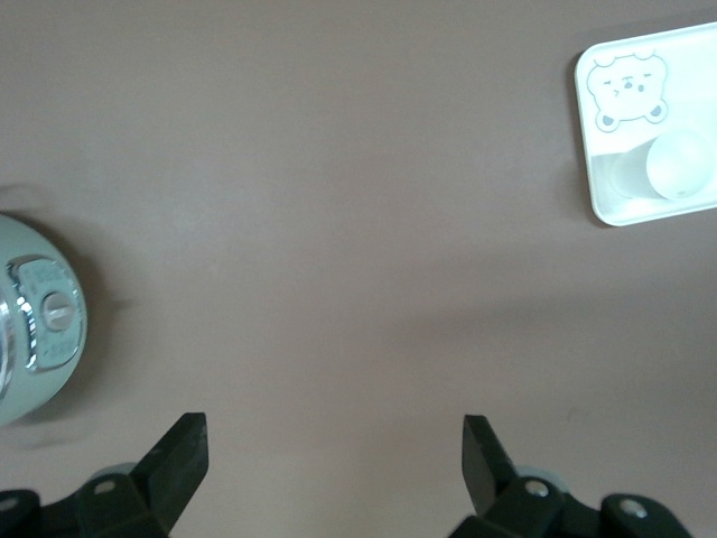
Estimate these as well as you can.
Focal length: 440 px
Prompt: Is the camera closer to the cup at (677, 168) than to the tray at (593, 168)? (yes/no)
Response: Yes.

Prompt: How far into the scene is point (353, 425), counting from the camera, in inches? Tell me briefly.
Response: The range from the camera to point (353, 425) is 22.1 inches.

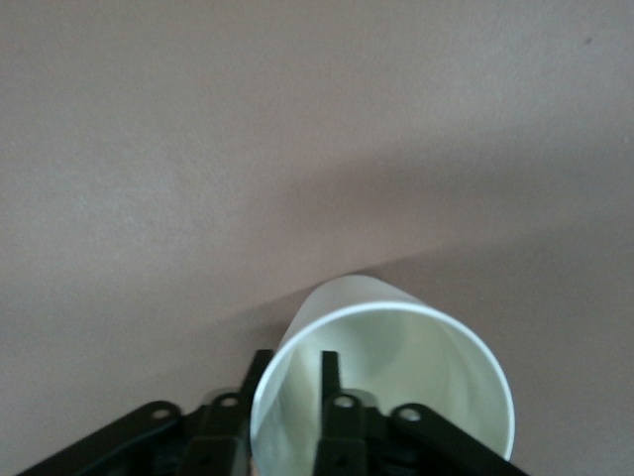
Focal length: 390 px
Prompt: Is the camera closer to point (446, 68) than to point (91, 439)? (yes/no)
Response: No.

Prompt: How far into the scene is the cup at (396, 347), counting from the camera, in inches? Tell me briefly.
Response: The range from the camera to the cup at (396, 347) is 7.3 inches.

